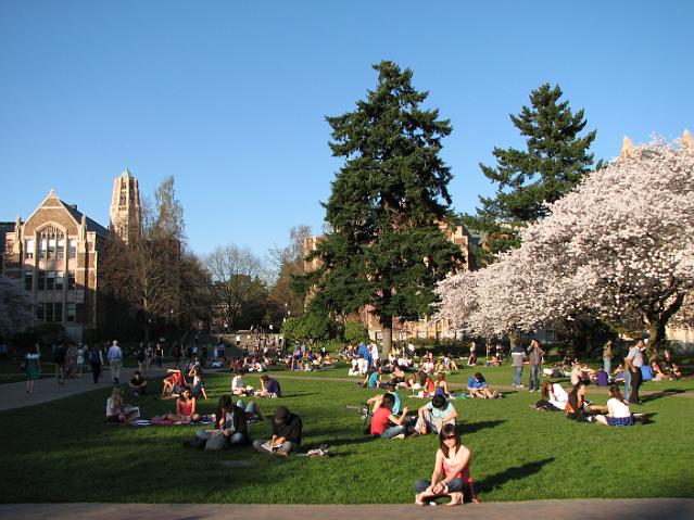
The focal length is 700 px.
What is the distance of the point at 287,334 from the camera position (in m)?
62.9

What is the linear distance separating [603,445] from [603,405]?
709 cm

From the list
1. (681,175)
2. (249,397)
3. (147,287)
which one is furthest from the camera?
(147,287)

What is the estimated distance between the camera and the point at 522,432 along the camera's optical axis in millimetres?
14628

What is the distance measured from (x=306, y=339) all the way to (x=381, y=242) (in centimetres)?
1757

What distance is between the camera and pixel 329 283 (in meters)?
46.9

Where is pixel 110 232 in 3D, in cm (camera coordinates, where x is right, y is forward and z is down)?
(-2535, 7479, -291)

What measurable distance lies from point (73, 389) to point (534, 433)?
63.7 ft

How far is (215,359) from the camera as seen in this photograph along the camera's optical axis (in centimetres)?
4671

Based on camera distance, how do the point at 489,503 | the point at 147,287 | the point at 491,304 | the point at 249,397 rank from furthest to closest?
the point at 147,287, the point at 491,304, the point at 249,397, the point at 489,503

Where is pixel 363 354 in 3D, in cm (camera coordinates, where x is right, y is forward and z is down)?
(90, 3856, 521)

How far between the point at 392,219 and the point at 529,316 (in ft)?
57.9

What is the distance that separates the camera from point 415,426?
14.7 meters

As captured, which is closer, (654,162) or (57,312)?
(654,162)

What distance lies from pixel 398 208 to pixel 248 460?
38.2 metres

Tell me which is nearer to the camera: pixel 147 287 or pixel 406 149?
pixel 406 149

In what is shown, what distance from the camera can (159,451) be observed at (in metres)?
12.6

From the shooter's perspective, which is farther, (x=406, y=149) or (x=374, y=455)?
(x=406, y=149)

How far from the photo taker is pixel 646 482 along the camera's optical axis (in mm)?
9628

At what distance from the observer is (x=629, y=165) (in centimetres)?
3192

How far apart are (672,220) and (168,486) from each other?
22.9 meters

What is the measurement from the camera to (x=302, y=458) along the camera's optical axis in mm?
11710

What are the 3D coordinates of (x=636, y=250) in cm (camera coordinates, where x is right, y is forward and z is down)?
(1125, 2710, -38)
